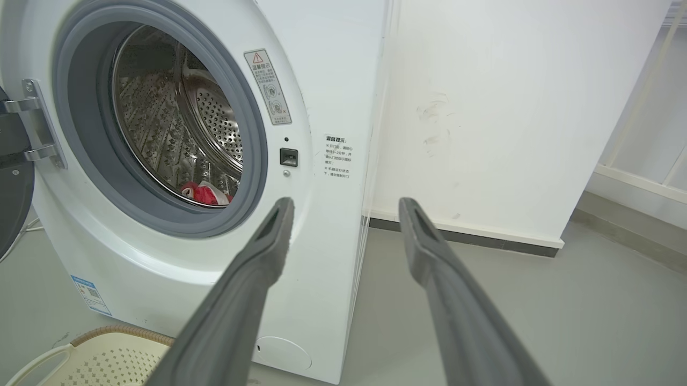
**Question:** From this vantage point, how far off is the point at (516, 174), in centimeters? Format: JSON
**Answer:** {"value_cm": 86.1}

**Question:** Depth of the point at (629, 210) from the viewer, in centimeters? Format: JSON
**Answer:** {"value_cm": 117.9}

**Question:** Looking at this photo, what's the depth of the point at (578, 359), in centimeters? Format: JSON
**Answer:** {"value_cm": 60.3}

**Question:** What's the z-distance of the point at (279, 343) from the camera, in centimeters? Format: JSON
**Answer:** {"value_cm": 48.8}

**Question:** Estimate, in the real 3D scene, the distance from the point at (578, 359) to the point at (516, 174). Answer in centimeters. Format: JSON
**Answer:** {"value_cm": 52.9}

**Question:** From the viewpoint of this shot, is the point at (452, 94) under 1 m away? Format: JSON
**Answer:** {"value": true}

